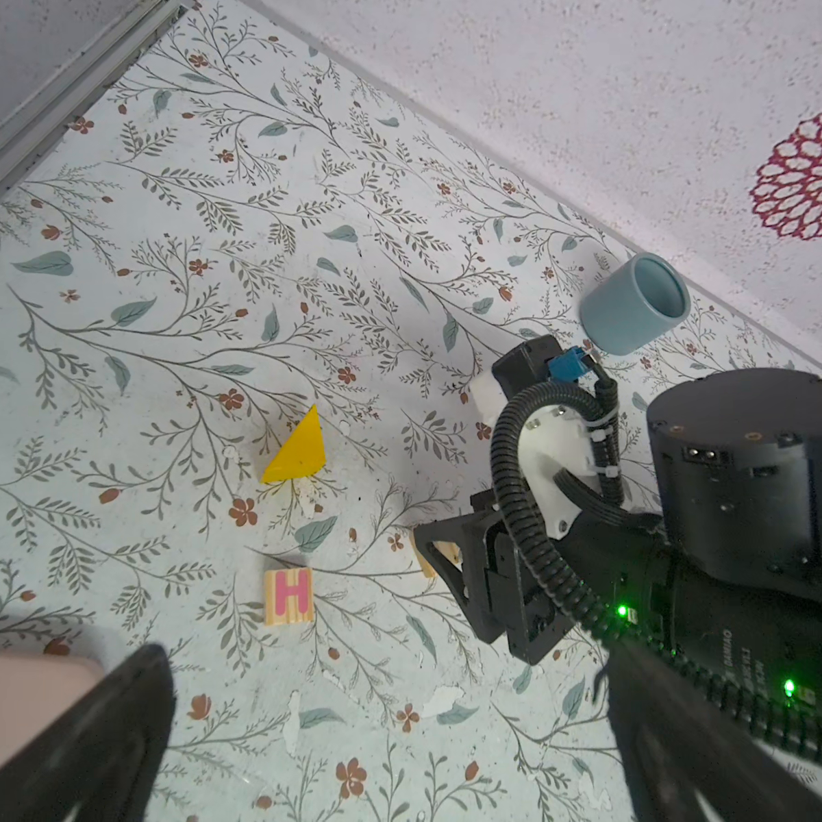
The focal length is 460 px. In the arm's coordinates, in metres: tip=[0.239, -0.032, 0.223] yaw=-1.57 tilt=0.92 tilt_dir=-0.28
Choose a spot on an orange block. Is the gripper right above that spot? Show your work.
Orange block: at (290, 586)
Spot straight below the gripper: (264, 637)
Gap right in the image ≈ 0.011 m
Gap up in the image ≈ 0.027 m
Image right, in the arm's axes = (cos(yaw), sin(yaw)) = (cos(-1.57), sin(-1.57)) = (0.001, -1.000)
Image up, in the arm's axes = (-sin(yaw), cos(yaw)) = (1.000, 0.001)
Move = gap right × image right + gap up × image up = 0.011 × (0.001, -1.000) + 0.027 × (1.000, 0.001) = (0.027, -0.011) m
Target = tip + move = (0.239, -0.032) + (0.027, -0.011) = (0.266, -0.043) m
Distance to move = √(0.027² + (-0.011)²) = 0.029 m
Lined up (within 0.02 m)? 0.029 ≥ 0.02, so no
